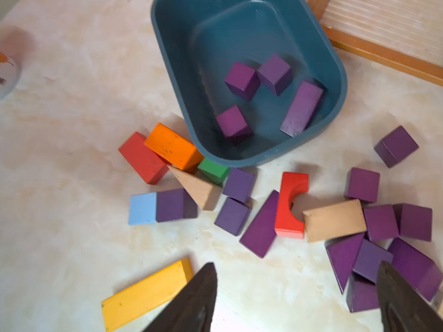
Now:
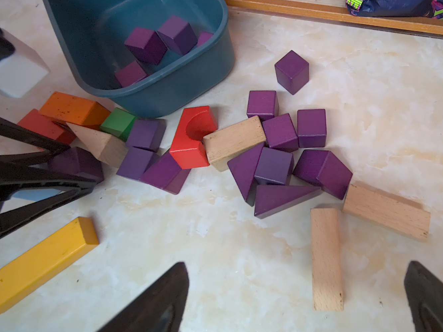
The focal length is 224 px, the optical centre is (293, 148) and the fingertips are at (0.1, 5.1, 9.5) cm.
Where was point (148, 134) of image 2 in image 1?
[244, 188]
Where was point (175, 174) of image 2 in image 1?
[271, 240]
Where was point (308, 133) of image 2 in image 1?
[412, 235]
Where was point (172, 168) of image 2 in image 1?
[269, 235]
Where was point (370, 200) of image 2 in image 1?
out of view
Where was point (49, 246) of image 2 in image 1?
[157, 282]
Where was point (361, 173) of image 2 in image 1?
out of view
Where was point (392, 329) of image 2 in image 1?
out of view
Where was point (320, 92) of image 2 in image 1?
[419, 172]
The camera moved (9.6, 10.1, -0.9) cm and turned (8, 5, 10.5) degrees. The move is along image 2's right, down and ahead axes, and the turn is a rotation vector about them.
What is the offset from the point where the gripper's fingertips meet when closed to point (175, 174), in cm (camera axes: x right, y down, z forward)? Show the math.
Same point in image 1: (271, 240)
Lens distortion: small
Corrected for the turn = (271, 240) rotated by (-8, -5, -10.5) degrees = (270, 285)
Parallax in y = 285 − 174 = 111 px
Pixels from centre = 285 − 148 = 137 px
Depth = (focal length × move down − pixels from centre × move ahead) ÷ parallax = (224 × 10.1 − 137 × (-0.9)) ÷ 111 = (2262.4 − (-123.3)) ÷ 111 = 2385.7 ÷ 111 = 21.5 cm
Right of the camera ≈ -11.4 cm
Down from the camera ≈ 2.3 cm
From the fingertips = (right, down, depth) − fingertips = (-11.4, 2.3, 21.5) − (0.1, 5.1, 9.5) = (-11.5, -2.8, 12.0) cm
Would the fingertips close on that exact spot? no
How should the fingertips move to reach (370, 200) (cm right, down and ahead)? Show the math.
Same point in image 1: out of view, so can't triangulate
Depth ≈ 20.9 cm
Right of the camera ≈ 7.2 cm
Down from the camera ≈ 4.5 cm
From the fingertips = (right, down, depth) − fingertips = (7.2, 4.5, 20.9) − (0.1, 5.1, 9.5) = (7.1, -0.6, 11.4) cm
Would the fingertips close on that exact spot? no
